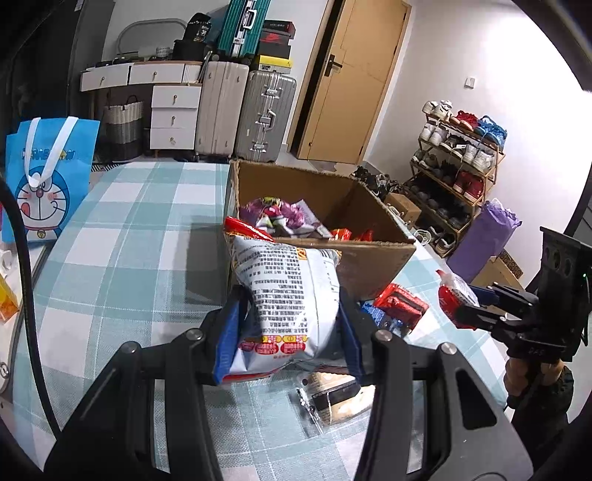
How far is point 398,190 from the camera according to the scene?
2.252 meters

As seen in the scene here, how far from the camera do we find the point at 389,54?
2.069 meters

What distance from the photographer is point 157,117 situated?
1590 millimetres

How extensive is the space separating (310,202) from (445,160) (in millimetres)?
2082

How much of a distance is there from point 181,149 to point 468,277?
2.817 metres

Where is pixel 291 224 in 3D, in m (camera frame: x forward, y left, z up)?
(0.257, -0.002, 0.010)

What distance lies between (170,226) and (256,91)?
1.792m

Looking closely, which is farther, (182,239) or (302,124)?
(302,124)

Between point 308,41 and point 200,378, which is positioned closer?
point 200,378

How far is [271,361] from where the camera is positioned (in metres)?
0.085

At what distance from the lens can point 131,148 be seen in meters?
1.686

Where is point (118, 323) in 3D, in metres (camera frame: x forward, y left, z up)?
(0.223, 0.229, -0.121)

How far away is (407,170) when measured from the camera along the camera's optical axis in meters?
2.410

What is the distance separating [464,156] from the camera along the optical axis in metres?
1.413

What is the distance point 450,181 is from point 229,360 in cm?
222.9

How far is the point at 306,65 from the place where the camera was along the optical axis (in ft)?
6.698

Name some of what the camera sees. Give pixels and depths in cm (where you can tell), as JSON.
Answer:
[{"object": "purple packet", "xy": [281, 218], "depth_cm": 25.6}, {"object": "checked tablecloth", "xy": [129, 241], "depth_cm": 33.6}, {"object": "clear-wrapped snack", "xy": [332, 400]}, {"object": "box", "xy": [369, 259], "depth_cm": 28.6}, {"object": "white chip bag", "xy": [291, 296], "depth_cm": 9.4}]

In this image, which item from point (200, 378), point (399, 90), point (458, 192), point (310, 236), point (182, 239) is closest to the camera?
point (200, 378)
